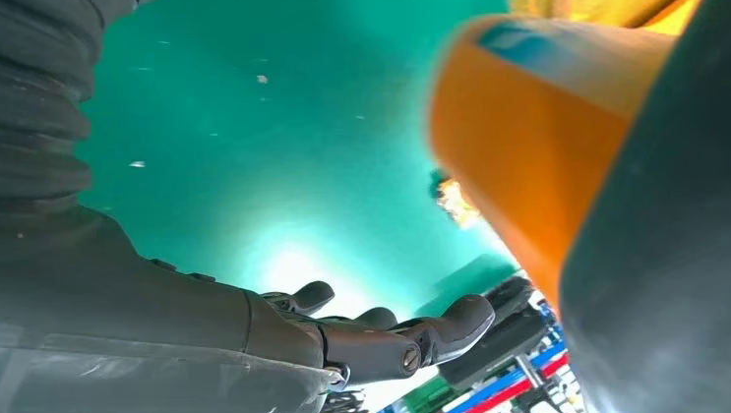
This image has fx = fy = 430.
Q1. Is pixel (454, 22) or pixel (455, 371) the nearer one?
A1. Pixel (454, 22), it seems.

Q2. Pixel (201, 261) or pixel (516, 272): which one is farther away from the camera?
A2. Pixel (516, 272) is the more distant one.

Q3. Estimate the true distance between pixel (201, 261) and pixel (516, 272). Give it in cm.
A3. I get 61 cm.

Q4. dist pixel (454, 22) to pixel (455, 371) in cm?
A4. Somewhere around 79 cm.

